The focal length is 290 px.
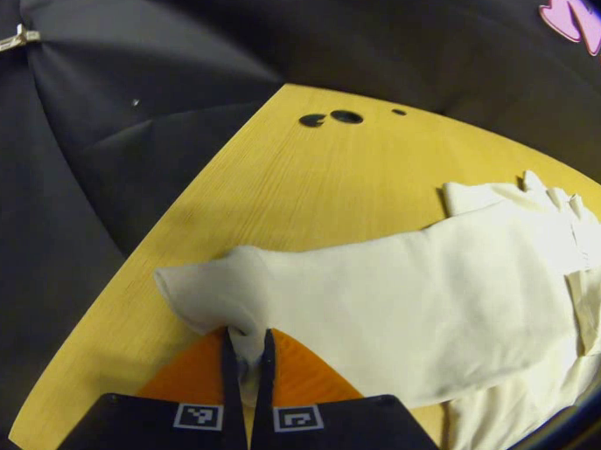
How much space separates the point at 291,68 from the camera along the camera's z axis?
458mm

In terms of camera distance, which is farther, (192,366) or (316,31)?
(316,31)

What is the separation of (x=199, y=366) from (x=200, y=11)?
0.553 meters

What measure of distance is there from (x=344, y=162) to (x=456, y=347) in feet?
0.838

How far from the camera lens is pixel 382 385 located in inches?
5.62

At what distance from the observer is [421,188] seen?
1.003ft

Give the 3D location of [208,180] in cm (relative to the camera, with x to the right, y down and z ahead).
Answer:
(-9.5, -5.3, 27.7)

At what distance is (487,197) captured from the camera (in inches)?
11.49

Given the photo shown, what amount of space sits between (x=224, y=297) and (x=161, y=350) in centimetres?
6.4

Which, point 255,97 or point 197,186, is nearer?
point 197,186

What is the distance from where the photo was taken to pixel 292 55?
0.427m

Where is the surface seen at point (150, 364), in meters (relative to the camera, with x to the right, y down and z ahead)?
(-0.090, 0.104, 0.139)

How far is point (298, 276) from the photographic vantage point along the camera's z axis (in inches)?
7.60

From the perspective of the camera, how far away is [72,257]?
0.411 meters

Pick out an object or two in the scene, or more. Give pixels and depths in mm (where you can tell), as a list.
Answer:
- metal clip [12, 41]
- sleeve [393, 308]: 186 mm
- table [290, 169]: 305 mm

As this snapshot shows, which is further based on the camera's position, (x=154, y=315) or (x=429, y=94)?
(x=429, y=94)

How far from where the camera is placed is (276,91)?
504 mm

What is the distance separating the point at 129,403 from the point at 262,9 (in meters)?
0.545
